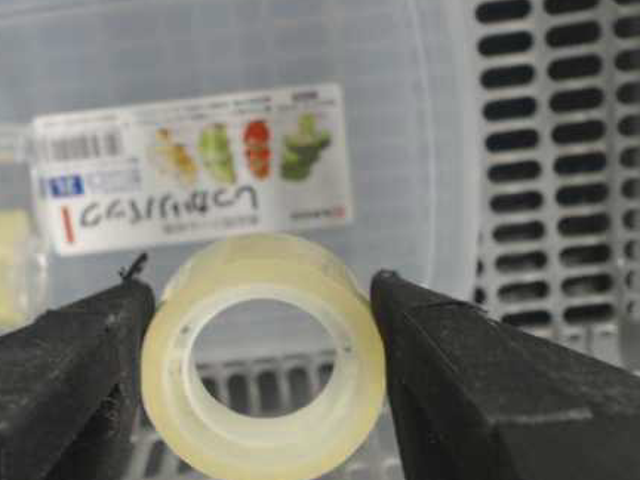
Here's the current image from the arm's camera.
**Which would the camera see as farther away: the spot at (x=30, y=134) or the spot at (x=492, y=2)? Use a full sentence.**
In terms of distance to the camera, between the spot at (x=30, y=134) and the spot at (x=492, y=2) the larger belongs to the spot at (x=492, y=2).

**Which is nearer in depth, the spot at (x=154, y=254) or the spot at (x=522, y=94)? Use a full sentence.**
In the depth comparison of the spot at (x=154, y=254) and the spot at (x=522, y=94), the closer one is the spot at (x=154, y=254).

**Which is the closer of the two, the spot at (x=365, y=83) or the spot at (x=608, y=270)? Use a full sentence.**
Of the two, the spot at (x=365, y=83) and the spot at (x=608, y=270), the one nearest the camera is the spot at (x=365, y=83).

